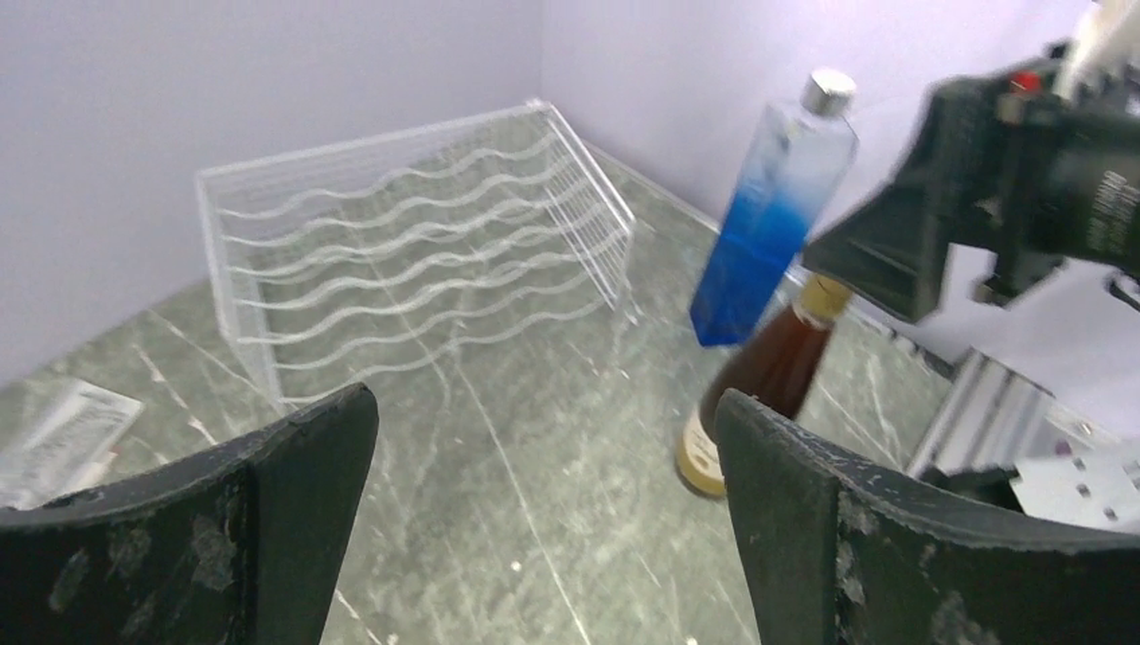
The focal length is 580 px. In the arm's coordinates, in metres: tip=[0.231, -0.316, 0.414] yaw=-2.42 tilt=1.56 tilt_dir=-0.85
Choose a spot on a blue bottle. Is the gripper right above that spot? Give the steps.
Blue bottle: pixel (801, 153)
Where the gripper would land: below the picture
Error right in the picture ≈ 0.203 m
Error up in the picture ≈ 0.312 m
Picture right, in the arm's axes = (cos(yaw), sin(yaw)) = (cos(-2.42), sin(-2.42)) = (-0.751, -0.661)
Picture up, in the arm's axes = (-sin(yaw), cos(yaw)) = (0.661, -0.751)
Move = error right × picture right + error up × picture up = 0.203 × (-0.751, -0.661) + 0.312 × (0.661, -0.751) = (0.054, -0.368) m
New position = tip + move = (0.231, -0.316) + (0.054, -0.368) = (0.285, -0.684) m
Length of the move = √(0.054² + (-0.368)²) = 0.372 m
Lined up (within 0.02 m)? 0.372 ≥ 0.02, so no
